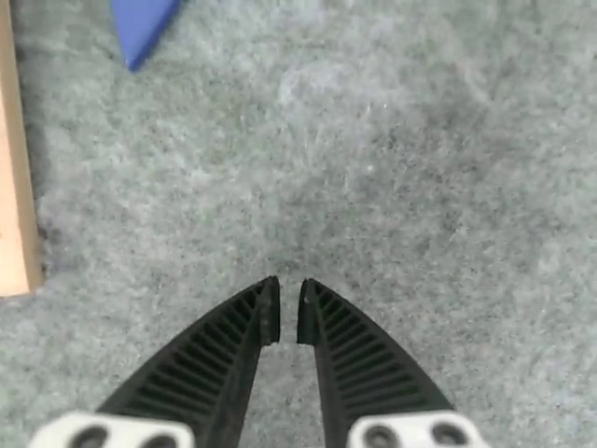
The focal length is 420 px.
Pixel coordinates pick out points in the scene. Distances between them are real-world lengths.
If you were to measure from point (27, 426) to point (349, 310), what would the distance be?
116mm

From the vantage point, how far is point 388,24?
5.15 inches

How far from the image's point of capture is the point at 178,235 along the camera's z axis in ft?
0.440

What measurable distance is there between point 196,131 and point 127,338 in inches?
2.76

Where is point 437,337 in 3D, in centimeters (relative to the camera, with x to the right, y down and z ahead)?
(5.0, 4.1, 14.8)

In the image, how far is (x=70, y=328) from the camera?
0.446ft

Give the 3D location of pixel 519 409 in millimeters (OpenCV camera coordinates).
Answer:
(82, 70, 156)

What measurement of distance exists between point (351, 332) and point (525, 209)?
8.2cm

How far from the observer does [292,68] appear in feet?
0.426

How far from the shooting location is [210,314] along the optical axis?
0.354 ft

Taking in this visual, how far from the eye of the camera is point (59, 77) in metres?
0.125

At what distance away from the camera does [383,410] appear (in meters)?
0.081

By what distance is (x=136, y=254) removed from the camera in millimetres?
134

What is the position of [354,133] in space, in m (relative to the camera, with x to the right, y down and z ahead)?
(0.019, -0.027, 0.135)

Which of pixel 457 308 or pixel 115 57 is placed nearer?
pixel 115 57

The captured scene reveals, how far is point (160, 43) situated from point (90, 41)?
20 millimetres

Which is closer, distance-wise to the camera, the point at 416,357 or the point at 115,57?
the point at 115,57

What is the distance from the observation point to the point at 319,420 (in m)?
0.146

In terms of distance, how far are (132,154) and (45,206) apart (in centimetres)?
3.1

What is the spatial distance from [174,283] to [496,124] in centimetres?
11.7
